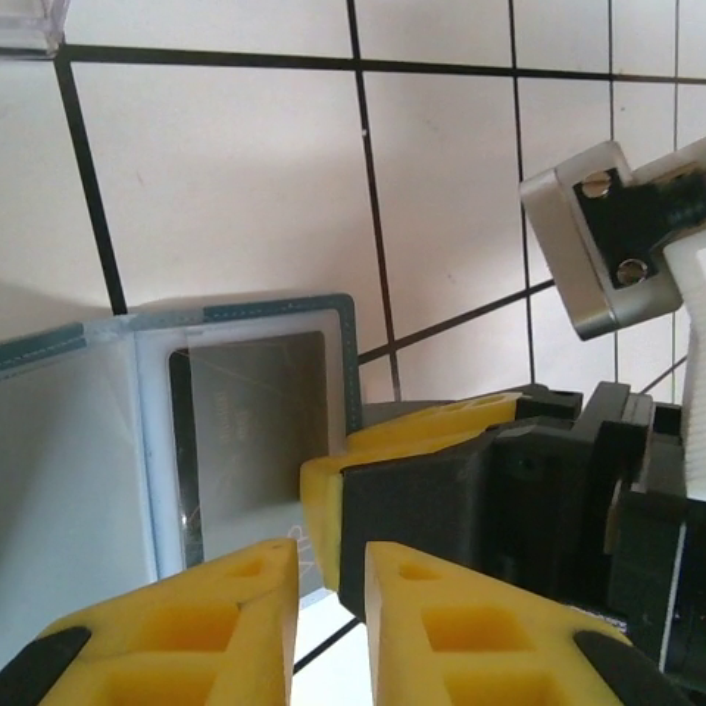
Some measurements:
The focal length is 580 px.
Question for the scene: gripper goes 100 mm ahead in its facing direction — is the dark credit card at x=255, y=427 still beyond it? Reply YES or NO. NO
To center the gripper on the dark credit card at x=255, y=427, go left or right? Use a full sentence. Relative to the gripper, the dark credit card at x=255, y=427 is on the left.
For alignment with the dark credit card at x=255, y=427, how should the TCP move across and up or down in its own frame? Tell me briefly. Go 23 mm to the left and 28 mm down.
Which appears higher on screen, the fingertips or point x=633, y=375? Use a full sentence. In the image, point x=633, y=375 appears higher than the fingertips.
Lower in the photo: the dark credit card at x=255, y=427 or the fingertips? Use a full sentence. The fingertips are lower in the photo.
